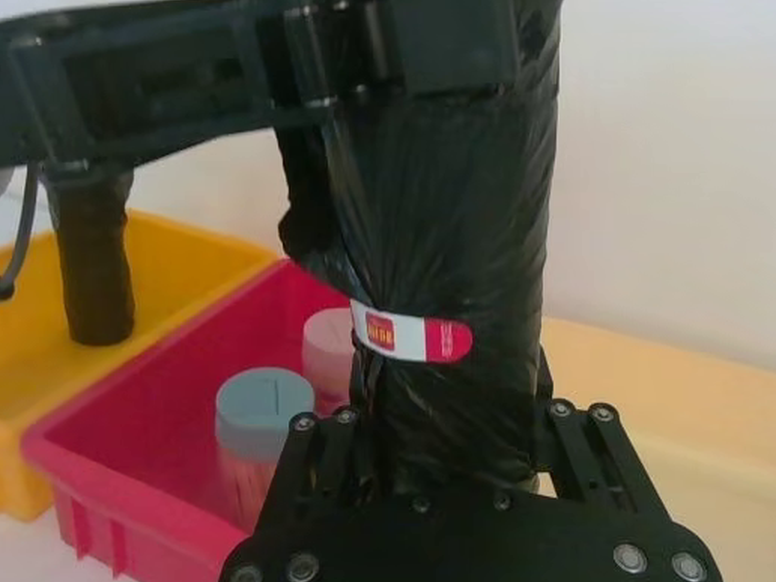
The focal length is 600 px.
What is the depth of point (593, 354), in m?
0.444
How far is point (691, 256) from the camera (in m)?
0.456
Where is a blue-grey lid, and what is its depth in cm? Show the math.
Pixel: (259, 400)
Edge pixels: (229, 450), (286, 370)
Size in the image = sqrt((286 - 229)**2 + (450 - 370)**2) = 98 px
True size ~ 5.0 cm
Depth = focal length * true size / size in the image = 600 * 5.0 / 98 = 30.6 cm
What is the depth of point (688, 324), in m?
0.473
